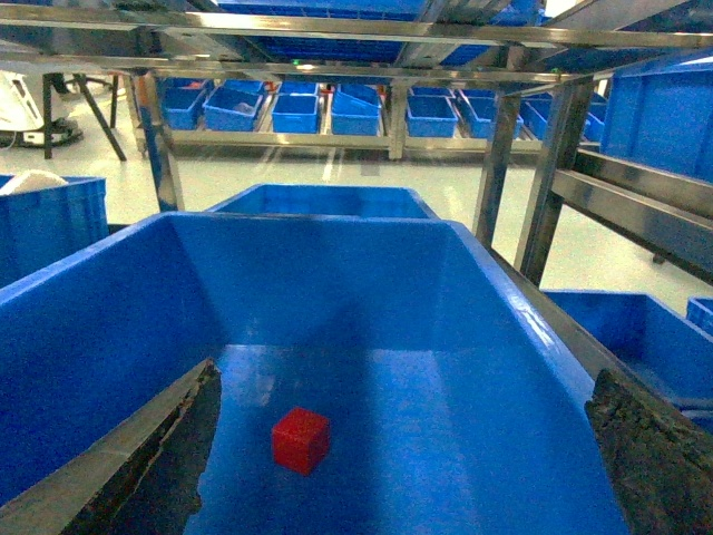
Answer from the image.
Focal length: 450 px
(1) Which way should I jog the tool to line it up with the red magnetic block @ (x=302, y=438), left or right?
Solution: Confirmed: left.
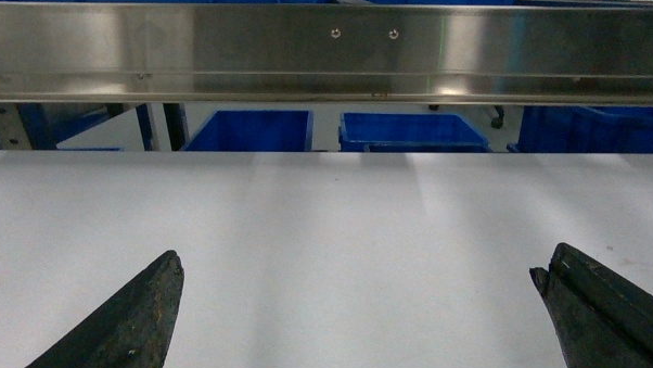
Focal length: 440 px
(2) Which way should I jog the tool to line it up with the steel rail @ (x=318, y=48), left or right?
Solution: Confirmed: left.
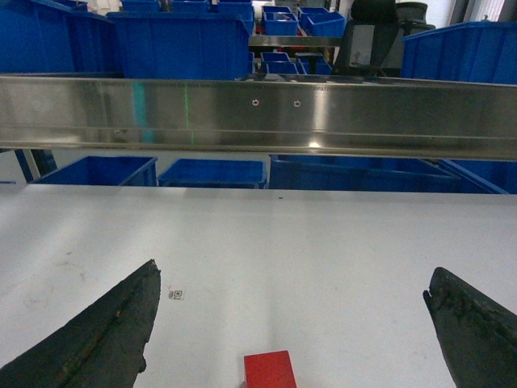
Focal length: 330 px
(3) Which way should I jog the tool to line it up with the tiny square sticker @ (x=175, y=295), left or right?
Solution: Confirmed: left.
